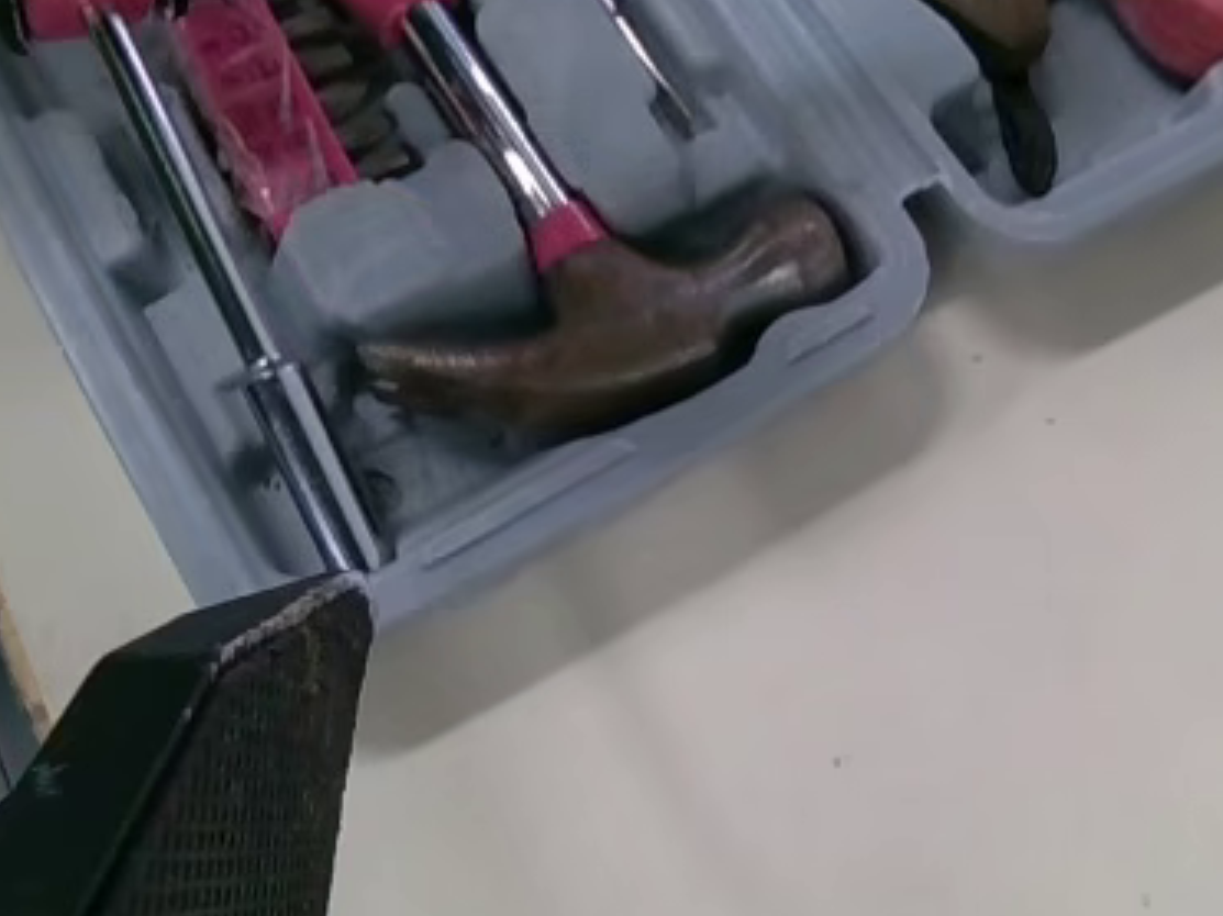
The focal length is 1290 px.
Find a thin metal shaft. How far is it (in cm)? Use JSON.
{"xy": [281, 397], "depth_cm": 18.4}
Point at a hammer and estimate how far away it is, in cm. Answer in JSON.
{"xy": [641, 331], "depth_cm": 18.6}
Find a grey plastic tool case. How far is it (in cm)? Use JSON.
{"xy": [845, 93], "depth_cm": 20.0}
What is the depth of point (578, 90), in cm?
20.2
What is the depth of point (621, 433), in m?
0.180
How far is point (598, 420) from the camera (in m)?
0.186
